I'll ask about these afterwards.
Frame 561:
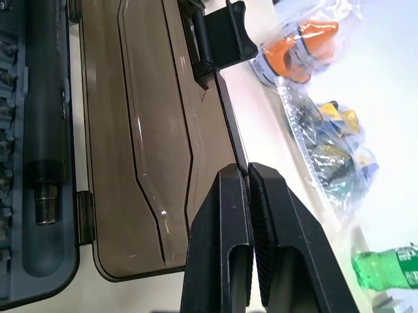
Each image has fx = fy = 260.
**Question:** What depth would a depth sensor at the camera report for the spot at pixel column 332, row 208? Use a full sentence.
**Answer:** From the look of it, the spot at pixel column 332, row 208 is 43.2cm from the camera.

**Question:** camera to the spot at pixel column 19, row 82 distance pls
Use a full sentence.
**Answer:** From the viewpoint of this photo, the spot at pixel column 19, row 82 is 15.2cm away.

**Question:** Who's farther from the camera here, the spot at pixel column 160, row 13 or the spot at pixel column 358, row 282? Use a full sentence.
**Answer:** Out of the spot at pixel column 160, row 13 and the spot at pixel column 358, row 282, the one further from the camera is the spot at pixel column 358, row 282.

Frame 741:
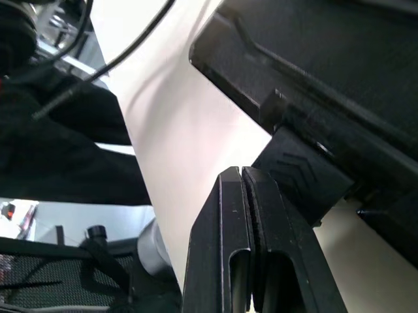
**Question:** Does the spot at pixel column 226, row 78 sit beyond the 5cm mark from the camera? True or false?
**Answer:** True

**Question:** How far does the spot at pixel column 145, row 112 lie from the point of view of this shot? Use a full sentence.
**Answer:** The depth at the spot at pixel column 145, row 112 is 21.9cm.

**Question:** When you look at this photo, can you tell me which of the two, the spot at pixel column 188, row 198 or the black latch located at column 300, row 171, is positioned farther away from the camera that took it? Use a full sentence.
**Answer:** Depth comparison of the spot at pixel column 188, row 198 and the black latch located at column 300, row 171: the farther is the spot at pixel column 188, row 198.

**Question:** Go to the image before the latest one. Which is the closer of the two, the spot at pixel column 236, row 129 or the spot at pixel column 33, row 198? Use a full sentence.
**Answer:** Of the spot at pixel column 236, row 129 and the spot at pixel column 33, row 198, the lower depth value goes to the spot at pixel column 236, row 129.

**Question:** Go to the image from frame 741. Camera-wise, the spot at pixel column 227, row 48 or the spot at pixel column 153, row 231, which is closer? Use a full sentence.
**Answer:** Of the spot at pixel column 227, row 48 and the spot at pixel column 153, row 231, the lower depth value goes to the spot at pixel column 227, row 48.

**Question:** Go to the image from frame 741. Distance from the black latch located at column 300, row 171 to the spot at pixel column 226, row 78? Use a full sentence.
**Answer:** The segment joining the spot at pixel column 226, row 78 and the black latch located at column 300, row 171 has a length of 4.5cm.

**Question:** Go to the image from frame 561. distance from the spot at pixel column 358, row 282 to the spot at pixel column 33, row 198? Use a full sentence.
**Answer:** The spot at pixel column 33, row 198 lies at a distance from the spot at pixel column 358, row 282 of about 52.4cm.

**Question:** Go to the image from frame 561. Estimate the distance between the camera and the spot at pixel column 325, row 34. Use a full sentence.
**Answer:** Relative to the camera, the spot at pixel column 325, row 34 sits at a depth of 48.4cm.

